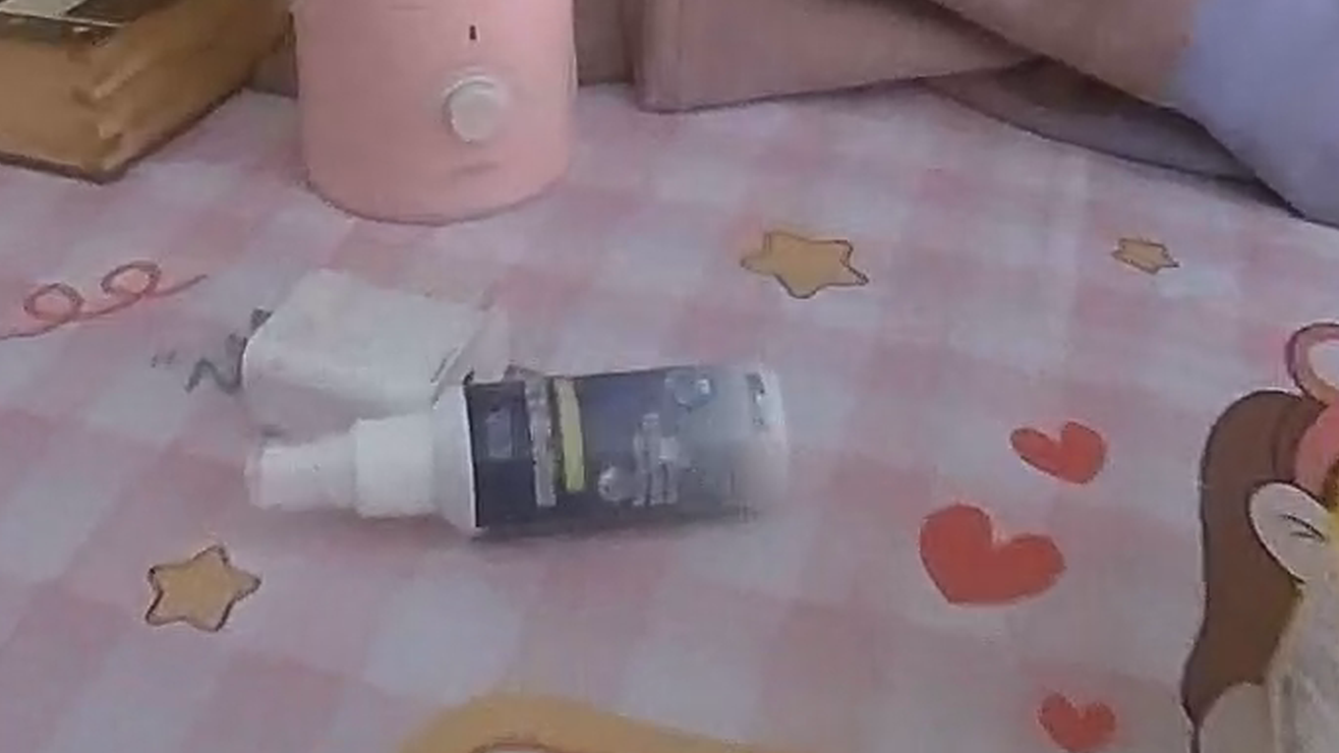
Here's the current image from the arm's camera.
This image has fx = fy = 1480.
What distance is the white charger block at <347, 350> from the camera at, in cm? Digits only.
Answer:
33.7
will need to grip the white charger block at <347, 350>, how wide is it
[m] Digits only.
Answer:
0.060
